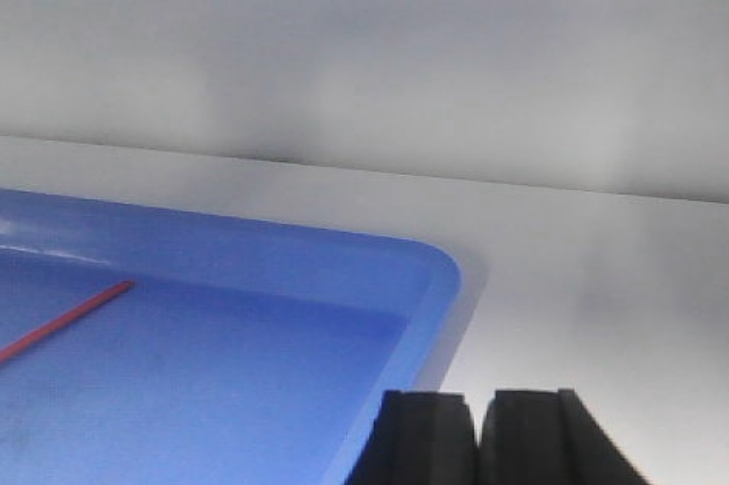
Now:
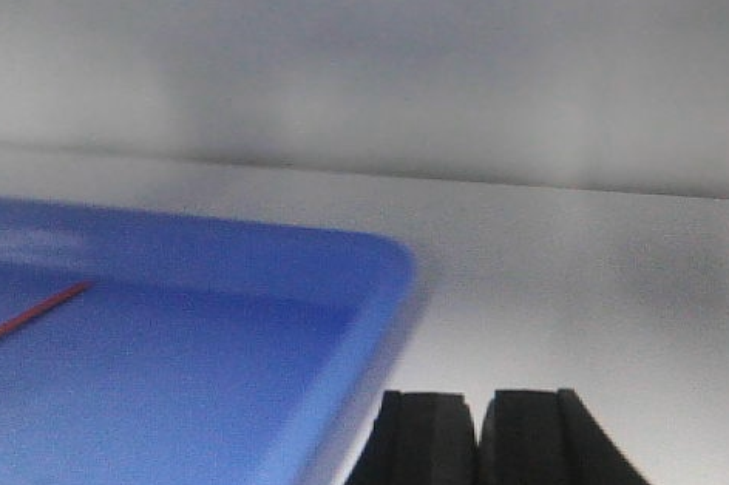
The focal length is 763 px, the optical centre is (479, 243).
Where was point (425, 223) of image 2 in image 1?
[462, 225]
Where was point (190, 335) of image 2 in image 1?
[234, 339]
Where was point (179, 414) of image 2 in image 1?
[228, 421]
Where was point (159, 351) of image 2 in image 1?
[204, 355]
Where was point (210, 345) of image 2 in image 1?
[254, 349]
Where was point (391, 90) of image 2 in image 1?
[428, 90]
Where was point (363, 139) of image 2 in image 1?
[397, 138]
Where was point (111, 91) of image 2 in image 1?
[144, 85]
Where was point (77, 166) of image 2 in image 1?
[110, 160]
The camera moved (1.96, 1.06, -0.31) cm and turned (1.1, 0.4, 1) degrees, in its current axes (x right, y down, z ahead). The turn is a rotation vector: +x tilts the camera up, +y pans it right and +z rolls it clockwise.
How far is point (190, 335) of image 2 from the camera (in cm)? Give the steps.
Match in image 1: (234, 339)
Lens distortion: small
With the camera's turn undone = (234, 339) rotated by (-1.1, -0.4, -1) degrees = (229, 358)
Shift in x = 229 - 190 = 39 px
Pixels from centre = 229 - 479 = -250 px
Depth = (focal length × move right - pixels from centre × move ahead) / shift = (763 × 1.96 - (-250) × (-0.31)) / 39 = (1495.48 - 77.5) / 39 = 1417.98 / 39 = 36.4 cm
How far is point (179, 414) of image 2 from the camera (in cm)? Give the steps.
Match in image 1: (228, 421)
Lens distortion: small
With the camera's turn undone = (228, 421) rotated by (-1.1, -0.4, -1) degrees = (224, 441)
Shift in x = 224 - 179 = 45 px
Pixels from centre = 224 - 479 = -255 px
Depth = (focal length × move right - pixels from centre × move ahead) / shift = (763 × 1.96 - (-255) × (-0.31)) / 45 = (1495.48 - 79.05) / 45 = 1416.43 / 45 = 31.5 cm
